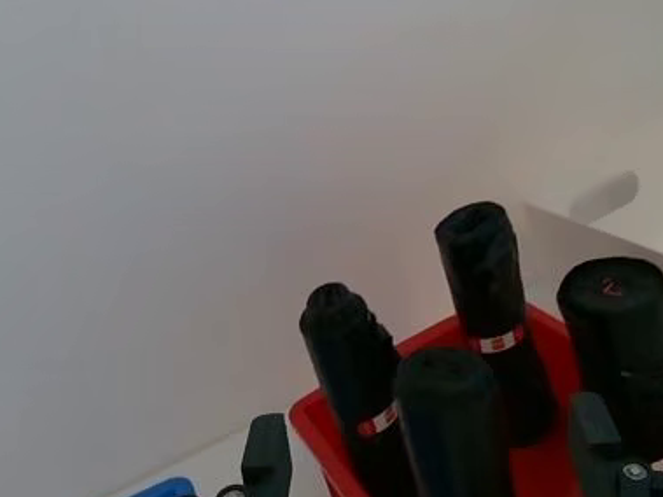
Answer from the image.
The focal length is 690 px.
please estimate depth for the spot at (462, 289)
~0.391 meters
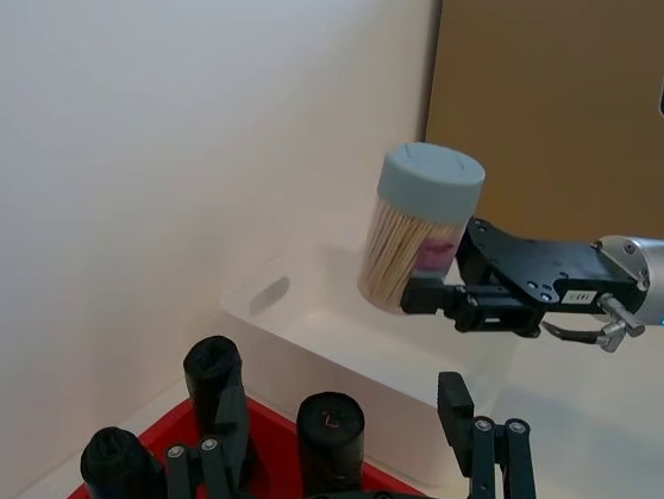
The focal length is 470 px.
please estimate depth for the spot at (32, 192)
~0.362 meters
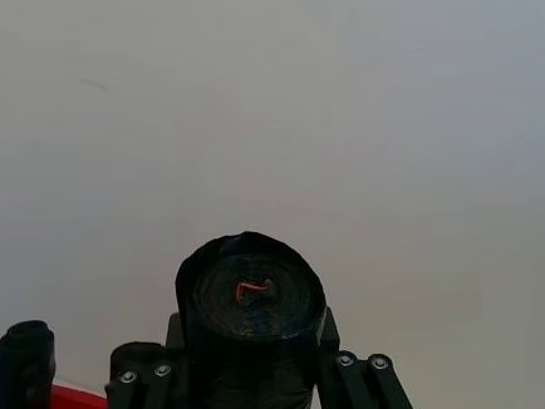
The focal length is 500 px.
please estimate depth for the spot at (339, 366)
~0.144 meters
